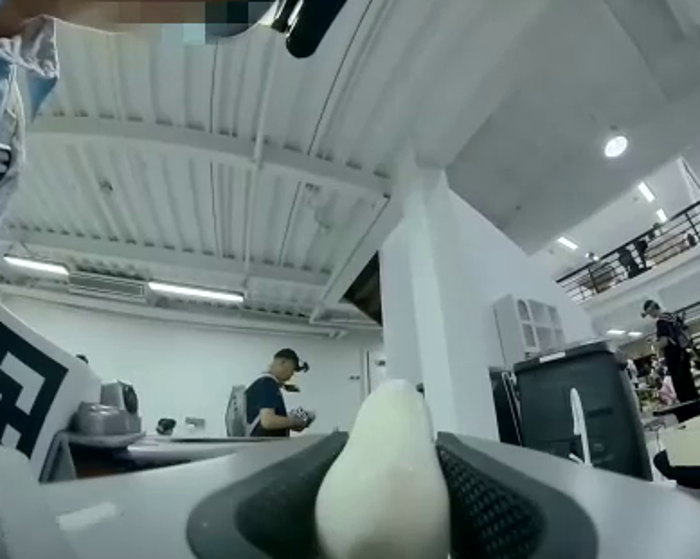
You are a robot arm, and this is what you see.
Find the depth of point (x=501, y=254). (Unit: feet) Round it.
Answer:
11 feet.
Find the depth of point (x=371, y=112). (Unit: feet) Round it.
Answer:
6 feet.
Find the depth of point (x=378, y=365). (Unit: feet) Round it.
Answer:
14 feet.
